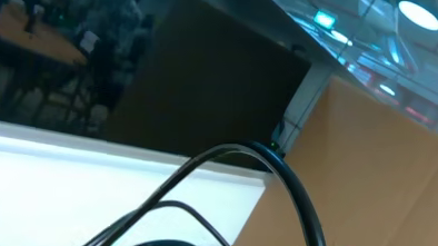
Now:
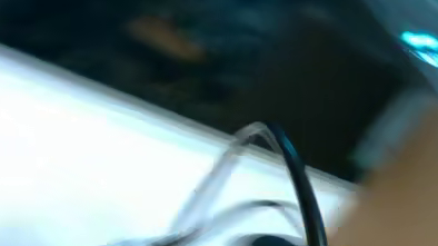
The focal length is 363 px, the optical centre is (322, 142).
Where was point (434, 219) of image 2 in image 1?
[342, 194]
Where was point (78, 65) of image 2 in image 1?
out of view
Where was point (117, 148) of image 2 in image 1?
out of view
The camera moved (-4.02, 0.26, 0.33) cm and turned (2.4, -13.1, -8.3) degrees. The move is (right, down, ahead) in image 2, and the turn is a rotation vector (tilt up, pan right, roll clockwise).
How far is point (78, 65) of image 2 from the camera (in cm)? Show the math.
In image 1: out of view, so can't triangulate
Estimated depth ≈ 57.2 cm
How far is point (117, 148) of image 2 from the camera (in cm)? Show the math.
In image 1: out of view, so can't triangulate
Estimated depth ≈ 62.5 cm
